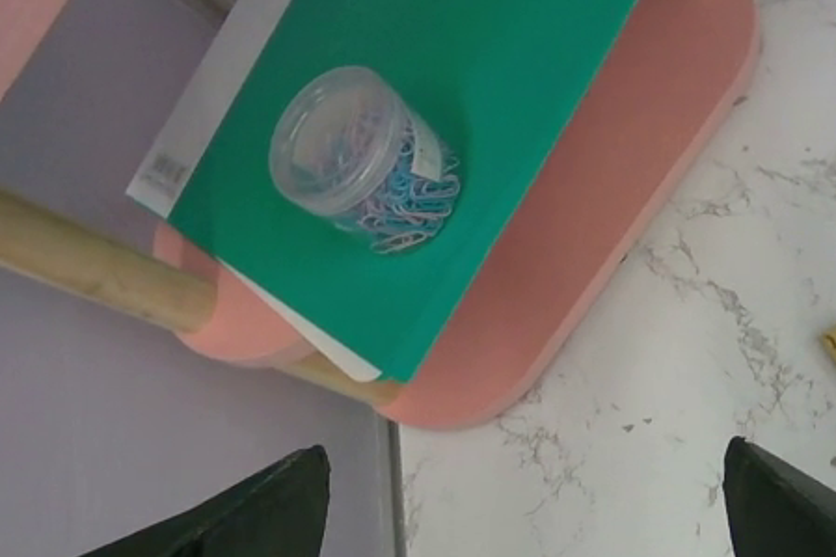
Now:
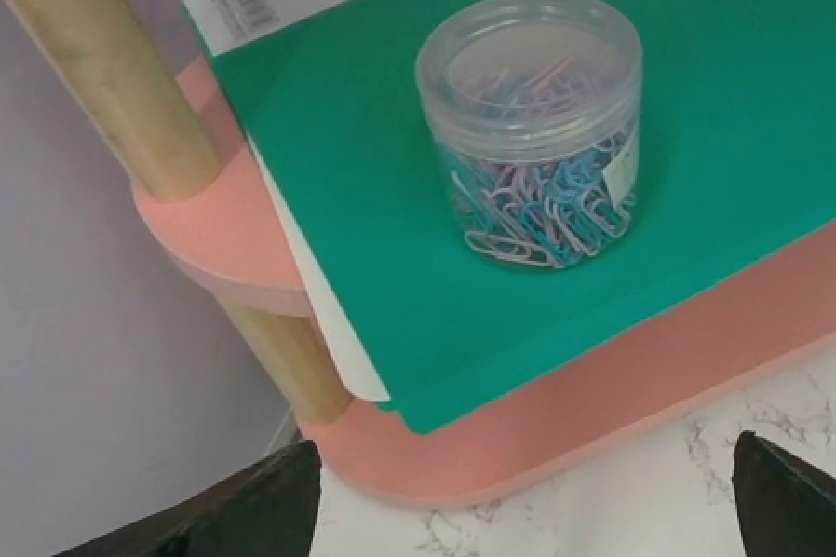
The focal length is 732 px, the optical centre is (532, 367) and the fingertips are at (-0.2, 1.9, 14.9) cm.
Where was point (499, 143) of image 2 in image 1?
[348, 193]
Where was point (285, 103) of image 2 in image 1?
[226, 222]
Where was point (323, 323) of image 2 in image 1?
[322, 349]
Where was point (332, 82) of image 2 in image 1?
[244, 190]
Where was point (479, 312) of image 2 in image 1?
[403, 290]
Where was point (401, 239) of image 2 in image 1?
[338, 271]
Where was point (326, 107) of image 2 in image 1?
[250, 209]
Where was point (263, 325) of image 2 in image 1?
[310, 366]
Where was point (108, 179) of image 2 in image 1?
[158, 332]
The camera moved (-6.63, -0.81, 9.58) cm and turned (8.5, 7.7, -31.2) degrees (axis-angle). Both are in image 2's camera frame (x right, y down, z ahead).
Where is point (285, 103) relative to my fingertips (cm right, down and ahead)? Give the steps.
In image 1: (226, 222)
Lens distortion: small
Corrected for the turn = (226, 222) rotated by (-8.5, -7.7, 31.2) degrees = (218, 156)
Parallax in x = 218 − 285 = -67 px
Pixels from centre = 218 − 532 = -314 px
Depth = (focal length × move right − pixels from centre × move ahead) ÷ parallax = (732 × (-6.63) − (-314) × 9.58) ÷ (-67) = (-4853.16 − (-3008.12)) ÷ (-67) = -1845.04 ÷ (-67) = 27.5 cm
Right of the camera = (x − centre x) × depth ÷ focal length = (285 − 532) × 27.5 ÷ 732 = -9.3 cm
Down from the camera = (y − centre y) × depth ÷ focal length = (103 − 367) × 27.5 ÷ 732 = -9.9 cm
From the fingertips = (right, down, depth) − fingertips = (-9.3, -9.9, 27.5) − (-0.2, 1.9, 14.9) = (-9.1, -11.8, 12.6) cm
Between the fingers? no
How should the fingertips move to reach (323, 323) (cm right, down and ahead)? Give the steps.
In image 1: (322, 349)
Lens distortion: small
Corrected for the turn = (322, 349) rotated by (-8.5, -7.7, 31.2) degrees = (229, 316)
Parallax in x = 229 − 323 = -94 px
Pixels from centre = 229 − 532 = -303 px
Depth = (focal length × move right − pixels from centre × move ahead) ÷ parallax = (732 × (-6.63) − (-303) × 9.58) ÷ (-94) = (-4853.16 − (-2902.74)) ÷ (-94) = -1950.42 ÷ (-94) = 20.7 cm
Right of the camera = (x − centre x) × depth ÷ focal length = (323 − 532) × 20.7 ÷ 732 = -5.9 cm
Down from the camera = (y − centre y) × depth ÷ focal length = (323 − 367) × 20.7 ÷ 732 = -1.2 cm
From the fingertips = (right, down, depth) − fingertips = (-5.9, -1.2, 20.7) − (-0.2, 1.9, 14.9) = (-5.7, -3.1, 5.8) cm
Between the fingers? no
